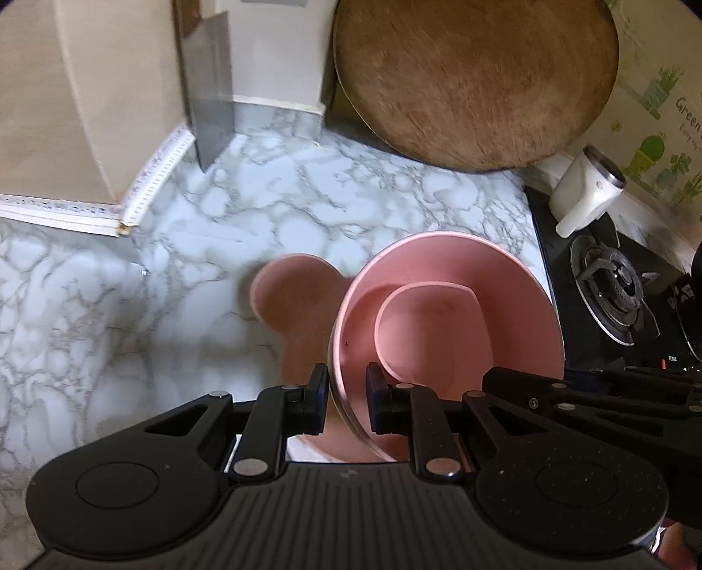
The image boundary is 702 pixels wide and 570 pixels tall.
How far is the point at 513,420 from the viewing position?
78mm

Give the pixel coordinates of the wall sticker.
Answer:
(667, 100)

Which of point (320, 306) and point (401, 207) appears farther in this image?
point (401, 207)

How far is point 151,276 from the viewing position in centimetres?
29.6

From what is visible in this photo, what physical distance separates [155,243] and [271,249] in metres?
0.130

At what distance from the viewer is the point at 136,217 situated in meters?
0.261

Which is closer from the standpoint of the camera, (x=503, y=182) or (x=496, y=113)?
(x=496, y=113)

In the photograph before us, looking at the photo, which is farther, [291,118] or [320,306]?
[291,118]

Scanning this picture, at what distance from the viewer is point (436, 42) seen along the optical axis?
0.932ft

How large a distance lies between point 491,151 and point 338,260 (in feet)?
0.970

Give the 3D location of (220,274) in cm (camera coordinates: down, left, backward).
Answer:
(-1.8, 12.7, -31.3)

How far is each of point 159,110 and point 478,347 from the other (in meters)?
0.351

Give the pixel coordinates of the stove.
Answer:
(615, 298)

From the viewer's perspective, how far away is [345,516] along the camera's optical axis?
47 millimetres

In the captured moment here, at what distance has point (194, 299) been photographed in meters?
0.294

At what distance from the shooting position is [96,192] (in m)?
0.224

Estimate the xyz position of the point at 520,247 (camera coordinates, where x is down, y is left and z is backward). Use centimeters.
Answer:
(-6.4, -24.7, -42.1)

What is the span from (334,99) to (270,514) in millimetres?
519

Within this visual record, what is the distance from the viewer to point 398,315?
16.6 centimetres
